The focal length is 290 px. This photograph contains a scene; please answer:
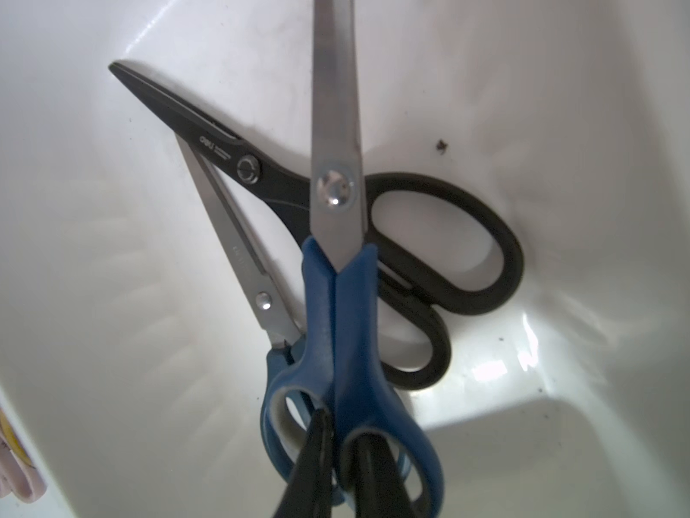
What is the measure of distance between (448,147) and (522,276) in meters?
0.048

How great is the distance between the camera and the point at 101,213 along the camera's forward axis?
0.132 meters

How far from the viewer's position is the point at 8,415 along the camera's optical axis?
0.092 metres

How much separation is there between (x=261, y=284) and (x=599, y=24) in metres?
0.138

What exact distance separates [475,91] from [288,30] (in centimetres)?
7.0

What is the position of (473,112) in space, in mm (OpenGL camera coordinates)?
(43, 46, -98)

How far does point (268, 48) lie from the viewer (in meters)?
0.110

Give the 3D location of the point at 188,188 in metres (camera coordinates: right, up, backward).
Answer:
(-0.072, 0.030, -0.131)

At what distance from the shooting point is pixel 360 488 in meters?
0.067

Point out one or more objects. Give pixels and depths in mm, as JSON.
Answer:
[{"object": "blue scissors", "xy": [338, 314], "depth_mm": 82}]

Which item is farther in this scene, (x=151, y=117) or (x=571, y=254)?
(x=151, y=117)

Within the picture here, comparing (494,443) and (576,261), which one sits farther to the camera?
(494,443)

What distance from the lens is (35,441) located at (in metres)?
0.094

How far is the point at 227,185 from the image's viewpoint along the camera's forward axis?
12.3 cm

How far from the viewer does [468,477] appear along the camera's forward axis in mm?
126

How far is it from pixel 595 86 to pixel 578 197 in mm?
31

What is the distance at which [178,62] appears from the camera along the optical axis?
0.120 m
